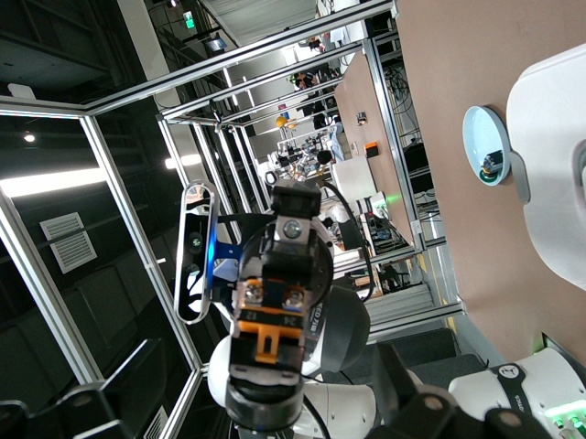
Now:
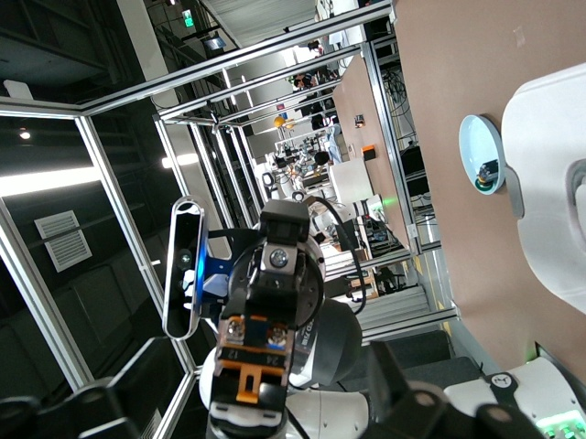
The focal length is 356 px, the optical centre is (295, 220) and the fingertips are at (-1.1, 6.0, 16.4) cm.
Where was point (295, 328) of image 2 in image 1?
[311, 292]
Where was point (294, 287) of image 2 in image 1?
[309, 253]
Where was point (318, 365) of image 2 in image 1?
[327, 351]
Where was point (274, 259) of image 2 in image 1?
[287, 230]
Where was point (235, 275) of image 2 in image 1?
[246, 257]
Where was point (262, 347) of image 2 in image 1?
[279, 308]
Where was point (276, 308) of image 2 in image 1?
[292, 272]
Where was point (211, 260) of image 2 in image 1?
[221, 245]
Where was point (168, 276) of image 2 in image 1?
[177, 259]
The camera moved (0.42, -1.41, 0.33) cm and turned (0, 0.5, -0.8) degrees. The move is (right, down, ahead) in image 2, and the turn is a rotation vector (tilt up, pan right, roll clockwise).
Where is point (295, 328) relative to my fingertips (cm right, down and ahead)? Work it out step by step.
Match in image 1: (311, 292)
Lens distortion: small
Without the rotation = (311, 292) rotated by (0, -0.5, 0.8) degrees = (307, 292)
Parallax in y = 292 - 328 = -36 px
Pixels from centre = 292 - 220 = 72 px
Depth = (focal length × move down - pixels from centre × move ahead) / parallax = (356 × (-1.41) - 72 × 0.33) / (-36) = (-501.96 - 23.76) / (-36) = -525.72 / (-36) = 14.6 cm
Right of the camera = (x - centre x) × depth / focal length = (295 - 295) × 14.6 / 356 = 0.0 cm
Down from the camera = (y - centre y) × depth / focal length = (328 - 220) × 14.6 / 356 = 4.4 cm
From the fingertips = (right, down, depth) - fingertips = (0.0, 4.4, 14.6) - (-1.1, 6.0, 16.4) = (1.1, -1.6, -1.8) cm
Between the fingers? maybe
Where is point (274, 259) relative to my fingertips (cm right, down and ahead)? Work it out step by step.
Match in image 1: (287, 230)
Lens distortion: small
Without the rotation = (287, 230) rotated by (0, -0.5, 0.8) degrees = (284, 230)
Parallax in y = 230 - 259 = -29 px
Pixels from centre = 230 - 220 = 10 px
Depth = (focal length × move down - pixels from centre × move ahead) / parallax = (356 × (-1.41) - 10 × 0.33) / (-29) = (-501.96 - 3.3) / (-29) = -505.26 / (-29) = 17.4 cm
Right of the camera = (x - centre x) × depth / focal length = (274 - 295) × 17.4 / 356 = -1.0 cm
Down from the camera = (y - centre y) × depth / focal length = (259 - 220) × 17.4 / 356 = 1.9 cm
From the fingertips = (right, down, depth) - fingertips = (-1.0, 1.9, 17.4) - (-1.1, 6.0, 16.4) = (0.1, -4.1, 1.0) cm
Between the fingers? no
